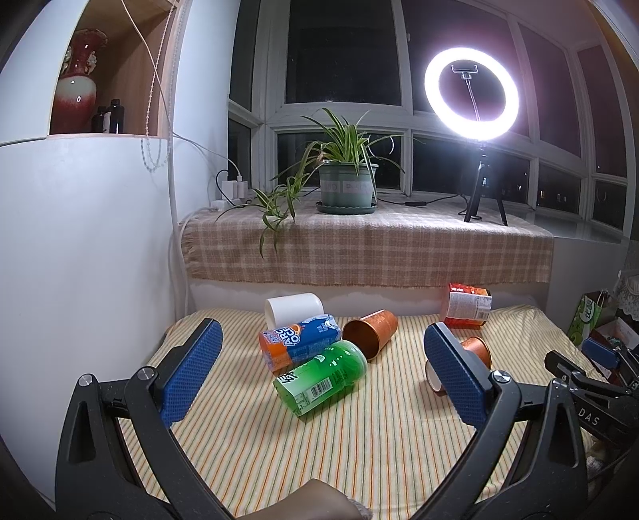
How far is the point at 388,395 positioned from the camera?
0.293 m

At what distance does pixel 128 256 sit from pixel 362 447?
1.544 ft

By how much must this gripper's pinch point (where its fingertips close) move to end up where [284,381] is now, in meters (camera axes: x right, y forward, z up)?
(-0.043, 0.132, -0.117)

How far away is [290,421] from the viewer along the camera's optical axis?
25.6 centimetres

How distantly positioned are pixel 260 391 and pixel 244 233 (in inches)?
11.86

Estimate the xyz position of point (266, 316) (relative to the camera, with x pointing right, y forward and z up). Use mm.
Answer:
(-102, 448, -118)

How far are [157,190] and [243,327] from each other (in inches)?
13.19

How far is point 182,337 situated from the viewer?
0.403m

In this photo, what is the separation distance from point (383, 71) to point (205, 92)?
0.907 m

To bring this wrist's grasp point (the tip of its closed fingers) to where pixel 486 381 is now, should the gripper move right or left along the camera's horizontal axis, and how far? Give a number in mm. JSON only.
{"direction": "right", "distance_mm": 56}

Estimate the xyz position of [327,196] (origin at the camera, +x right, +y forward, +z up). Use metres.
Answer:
(0.015, 0.561, 0.133)

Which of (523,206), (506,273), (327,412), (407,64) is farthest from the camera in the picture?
(523,206)

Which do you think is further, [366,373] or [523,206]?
[523,206]

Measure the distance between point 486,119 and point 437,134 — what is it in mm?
668

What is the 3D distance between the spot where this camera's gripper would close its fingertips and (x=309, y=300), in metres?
0.314

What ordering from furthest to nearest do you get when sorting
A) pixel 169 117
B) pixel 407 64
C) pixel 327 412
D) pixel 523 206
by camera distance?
pixel 523 206, pixel 407 64, pixel 169 117, pixel 327 412

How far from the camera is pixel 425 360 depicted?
35.7 cm

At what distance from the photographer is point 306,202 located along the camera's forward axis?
699mm

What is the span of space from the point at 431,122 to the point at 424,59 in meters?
0.370

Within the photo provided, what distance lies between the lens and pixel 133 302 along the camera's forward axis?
0.357 meters

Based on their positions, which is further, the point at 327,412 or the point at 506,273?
the point at 506,273

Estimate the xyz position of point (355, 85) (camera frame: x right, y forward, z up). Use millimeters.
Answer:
(171, 1004, 829)

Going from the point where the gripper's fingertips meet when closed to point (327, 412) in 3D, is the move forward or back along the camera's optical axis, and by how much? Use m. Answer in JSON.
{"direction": "forward", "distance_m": 0.141}

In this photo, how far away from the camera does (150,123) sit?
355mm

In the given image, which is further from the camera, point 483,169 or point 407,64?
point 407,64

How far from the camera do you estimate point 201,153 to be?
22.09 inches

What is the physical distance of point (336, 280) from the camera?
0.494m
